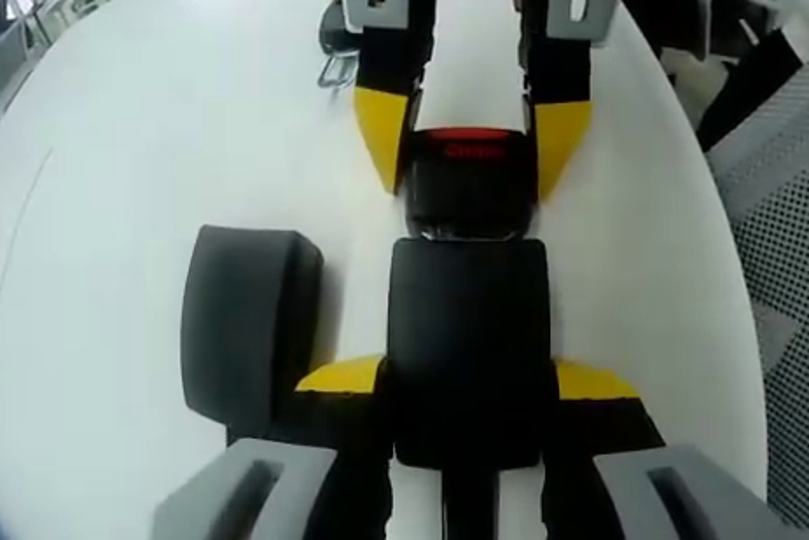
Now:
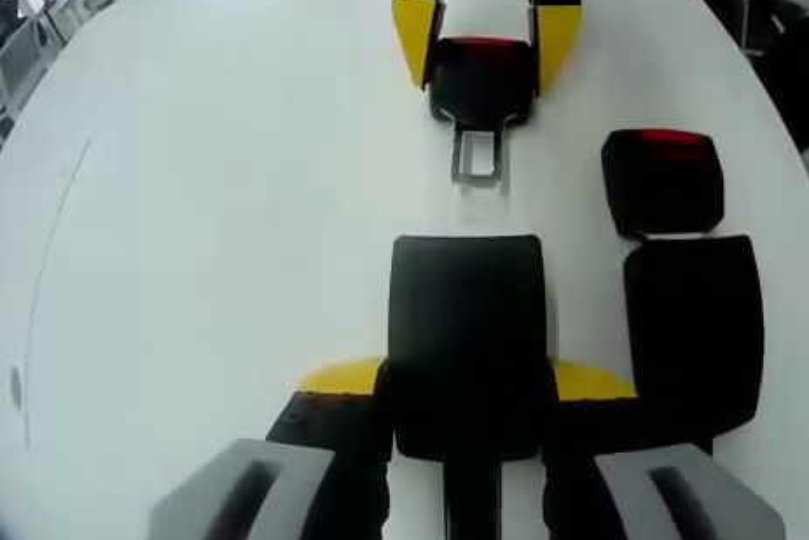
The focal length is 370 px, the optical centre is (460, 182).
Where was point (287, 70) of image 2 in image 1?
[186, 84]
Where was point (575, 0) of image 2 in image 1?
moved
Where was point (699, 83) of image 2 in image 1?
hidden
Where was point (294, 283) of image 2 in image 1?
[153, 263]
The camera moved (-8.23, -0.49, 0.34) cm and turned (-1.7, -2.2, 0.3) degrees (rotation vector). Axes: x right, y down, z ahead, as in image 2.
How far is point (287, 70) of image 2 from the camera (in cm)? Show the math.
In image 1: (186, 84)
Lens distortion: too large to triangulate
Estimated depth ≈ 21.4 cm
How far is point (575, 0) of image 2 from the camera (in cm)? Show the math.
In image 1: it moved, so can't triangulate
Estimated depth ≈ 14.8 cm
